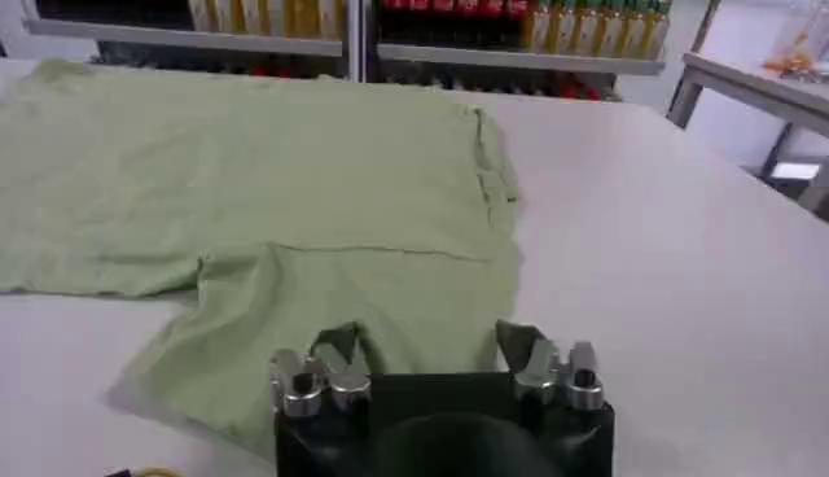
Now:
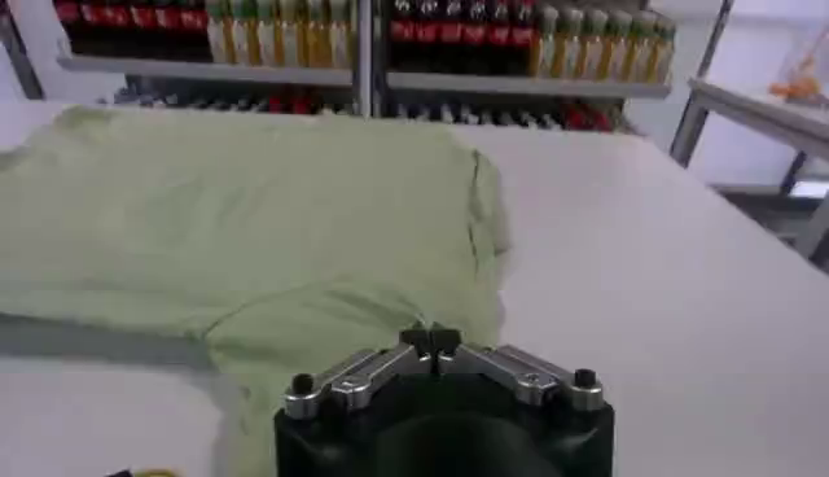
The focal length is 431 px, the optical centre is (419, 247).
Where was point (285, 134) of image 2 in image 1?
[276, 94]
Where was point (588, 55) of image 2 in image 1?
[583, 28]
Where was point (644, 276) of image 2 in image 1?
[660, 234]
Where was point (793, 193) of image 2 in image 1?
[775, 174]
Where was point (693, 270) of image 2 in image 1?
[708, 229]
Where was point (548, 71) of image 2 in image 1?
[542, 45]
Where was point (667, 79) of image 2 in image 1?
[660, 55]
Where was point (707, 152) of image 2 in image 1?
[695, 132]
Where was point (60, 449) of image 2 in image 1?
[43, 406]
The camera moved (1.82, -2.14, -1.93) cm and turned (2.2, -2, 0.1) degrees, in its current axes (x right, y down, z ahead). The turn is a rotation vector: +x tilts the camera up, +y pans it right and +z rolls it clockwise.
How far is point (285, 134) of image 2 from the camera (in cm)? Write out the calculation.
In image 1: (276, 94)
Lens distortion: small
Corrected for the turn = (276, 94) rotated by (-2.2, 2, -0.1) degrees = (294, 114)
Shift in y = 114 - 134 = -20 px
Pixels from centre = 114 - 247 = -133 px
Depth = (focal length × move down - pixels from centre × move ahead) / shift = (431 × (-2.14) - (-133) × (-1.93)) / (-20) = (-922.34 - 256.69) / (-20) = -1179.03 / (-20) = 59.0 cm
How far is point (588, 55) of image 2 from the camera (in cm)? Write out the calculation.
In image 1: (583, 28)
Lens distortion: small
Corrected for the turn = (583, 28) rotated by (-2.2, 2, -0.1) degrees = (597, 45)
Shift in y = 45 - 55 = -10 px
Pixels from centre = 45 - 247 = -202 px
Depth = (focal length × move down - pixels from centre × move ahead) / shift = (431 × (-2.14) - (-202) × (-1.93)) / (-10) = (-922.34 - 389.86) / (-10) = -1312.2 / (-10) = 131.2 cm
